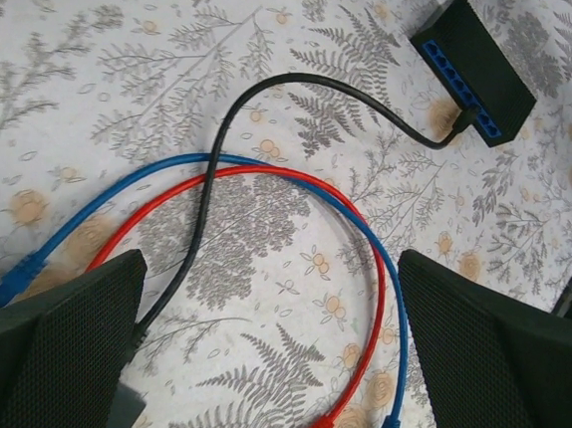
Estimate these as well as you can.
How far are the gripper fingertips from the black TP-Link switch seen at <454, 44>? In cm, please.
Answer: 34.0 cm
